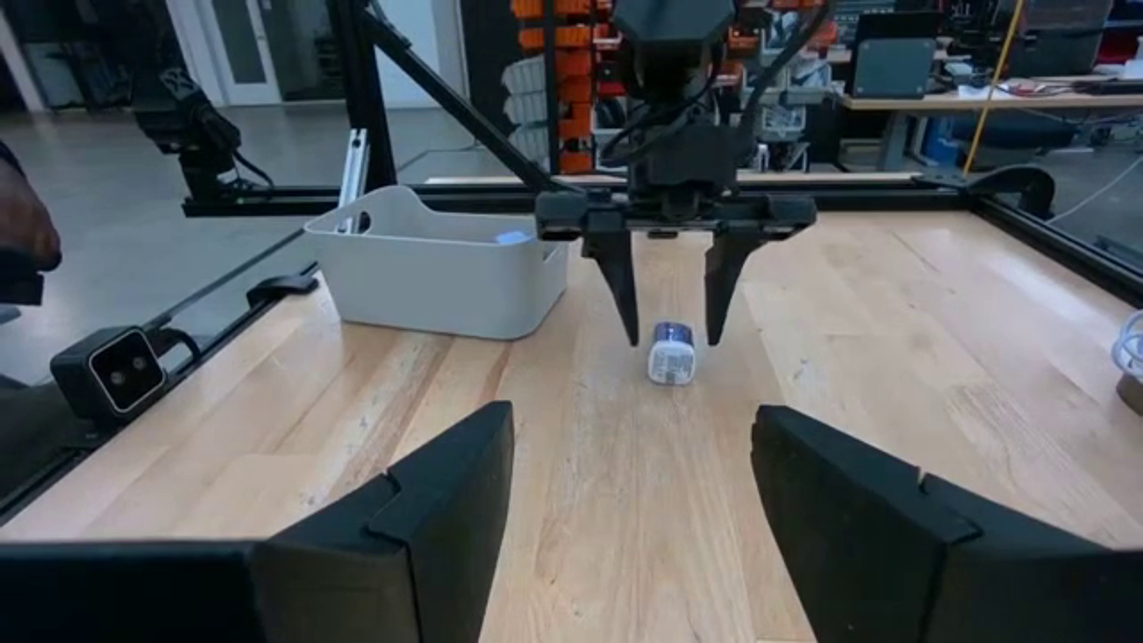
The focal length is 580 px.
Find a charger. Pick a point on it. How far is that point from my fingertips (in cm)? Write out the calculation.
Where the fingertips would meet: at (630, 425), depth ≈ 10.9 cm
Charger: at (670, 354), depth ≈ 38.7 cm
Forward = object depth - fingertip depth = 38.7 - 10.9 = 27.8 cm
Right of the fingertips ≈ 5.4 cm
Down from the fingertips ≈ 0.0 cm
Straight-line distance = √(forward² + right² + down²) = √(27.8² + 5.4² + 0.0²) = 28.3 cm
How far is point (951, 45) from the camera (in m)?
2.982
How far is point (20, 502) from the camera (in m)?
0.312
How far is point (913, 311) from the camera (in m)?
0.485
